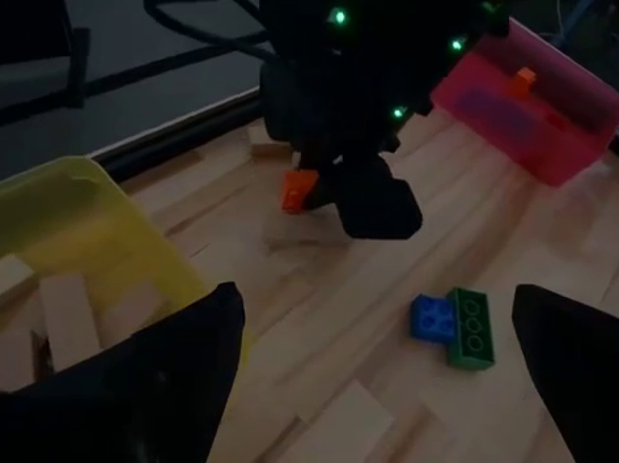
**Question:** Is the pale wooden block at pixel <7, 373> positioned on the right of my jaws?
Options: No | Yes
**Answer:** No

**Question:** moving the gripper right: does that increase its distance from the yellow tray at pixel <53, 216>?
Options: Yes | No
**Answer:** Yes

**Question:** Is the gripper's fingertip position short of the yellow tray at pixel <53, 216> after moving 30 centimeters forward?
Options: Yes | No
**Answer:** No

**Question:** As seen in this image, should the gripper go up or down to move away from the pale wooden block at pixel <7, 373>?
Options: down | up
**Answer:** up

